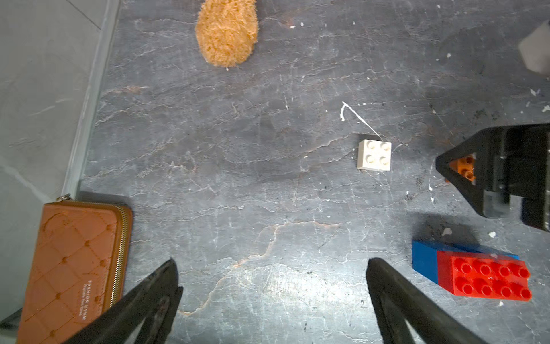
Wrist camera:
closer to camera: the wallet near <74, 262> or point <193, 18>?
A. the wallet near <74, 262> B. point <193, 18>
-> A
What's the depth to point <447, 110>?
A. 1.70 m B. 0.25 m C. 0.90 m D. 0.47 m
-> B
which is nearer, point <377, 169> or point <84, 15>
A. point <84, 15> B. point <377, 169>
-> B
